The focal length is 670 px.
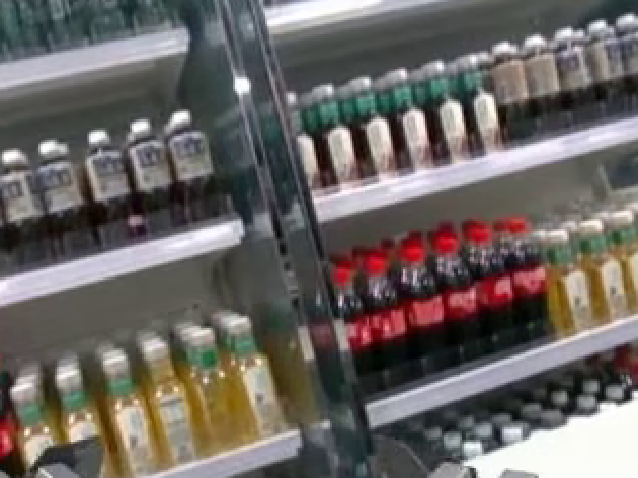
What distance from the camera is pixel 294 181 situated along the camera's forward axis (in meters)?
1.029

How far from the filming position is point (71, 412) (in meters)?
0.989

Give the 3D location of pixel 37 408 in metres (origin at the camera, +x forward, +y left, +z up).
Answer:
(0.970, 0.438, -0.263)

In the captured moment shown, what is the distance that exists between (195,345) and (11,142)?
610mm

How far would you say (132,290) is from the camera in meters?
1.332

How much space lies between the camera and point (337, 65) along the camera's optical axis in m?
1.521

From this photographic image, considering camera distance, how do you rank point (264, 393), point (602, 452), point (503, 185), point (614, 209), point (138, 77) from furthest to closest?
point (503, 185) > point (614, 209) > point (138, 77) > point (264, 393) > point (602, 452)

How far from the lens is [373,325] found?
1.181 meters

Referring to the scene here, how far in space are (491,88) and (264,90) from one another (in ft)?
1.669

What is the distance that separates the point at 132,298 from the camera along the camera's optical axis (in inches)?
52.38

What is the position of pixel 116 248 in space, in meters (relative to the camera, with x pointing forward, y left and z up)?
(1.047, 0.328, -0.014)

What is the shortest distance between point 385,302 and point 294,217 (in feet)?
0.883

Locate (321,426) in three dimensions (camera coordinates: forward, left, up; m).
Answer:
(1.022, -0.001, -0.287)

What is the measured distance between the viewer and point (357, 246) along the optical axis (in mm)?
1471

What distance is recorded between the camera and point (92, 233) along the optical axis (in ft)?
3.502

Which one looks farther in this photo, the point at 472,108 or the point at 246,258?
the point at 472,108

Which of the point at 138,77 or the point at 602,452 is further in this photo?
the point at 138,77

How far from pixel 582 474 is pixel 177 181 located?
2.551 ft

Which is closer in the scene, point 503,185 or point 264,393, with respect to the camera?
point 264,393

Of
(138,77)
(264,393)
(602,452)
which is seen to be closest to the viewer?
(602,452)

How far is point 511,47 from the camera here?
1384 millimetres

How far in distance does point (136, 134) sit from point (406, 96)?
498 mm

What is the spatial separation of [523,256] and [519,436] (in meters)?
0.323
